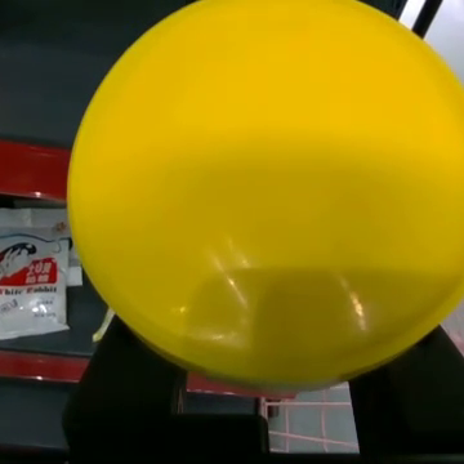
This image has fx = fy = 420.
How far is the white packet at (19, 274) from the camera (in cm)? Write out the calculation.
Real size ≈ 21.1 cm
Opposite edges: (19, 210), (19, 337)
Size in the image = 337 − 210 = 127 px
Distance = focal length × real size / size in the image = 420 × 21.1 / 127 = 69.8 cm
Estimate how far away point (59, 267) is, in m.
0.68
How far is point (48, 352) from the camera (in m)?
0.64
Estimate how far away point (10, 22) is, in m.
0.42
